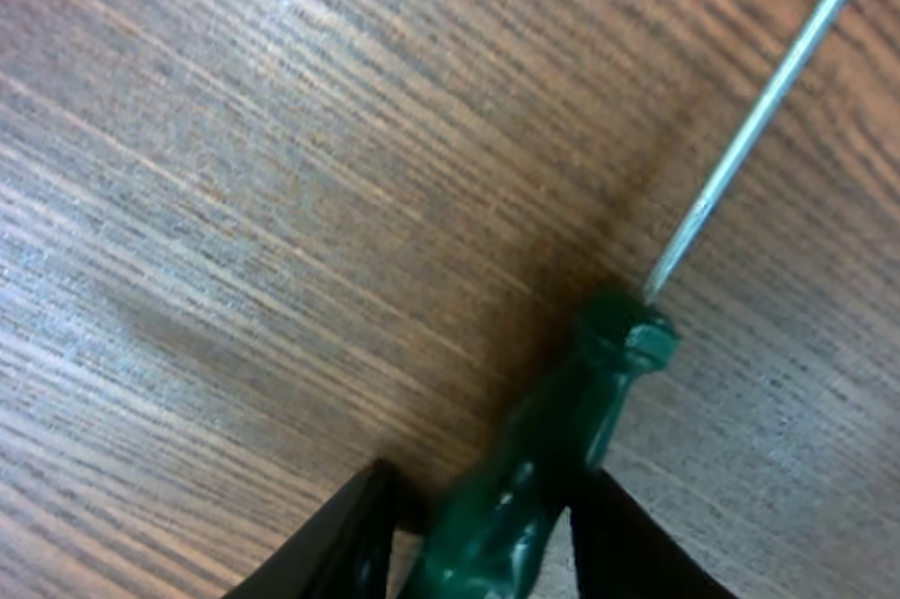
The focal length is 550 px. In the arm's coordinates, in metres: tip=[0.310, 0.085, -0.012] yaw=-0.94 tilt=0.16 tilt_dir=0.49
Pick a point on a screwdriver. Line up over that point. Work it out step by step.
Screwdriver: at (546, 446)
Going straight down, the gripper lands at: (482, 490)
Gap right in the image: about 0.010 m
Gap up in the image: about 0.014 m
Image right, in the arm's axes = (cos(yaw), sin(yaw)) = (cos(-0.94), sin(-0.94)) = (0.590, -0.808)
Image up, in the arm's axes = (-sin(yaw), cos(yaw)) = (0.808, 0.590)
Move = gap right * image right + gap up * image up = 0.010 * (0.590, -0.808) + 0.014 * (0.808, 0.590) = (0.017, 0.000) m
Target = tip + move = (0.310, 0.085) + (0.017, 0.000) = (0.327, 0.085) m
Length of the move = sqrt(0.017^2 + 0.000^2) = 0.017 m
Lined up before the move (within 0.02 m)? 0.017 < 0.02, so yes
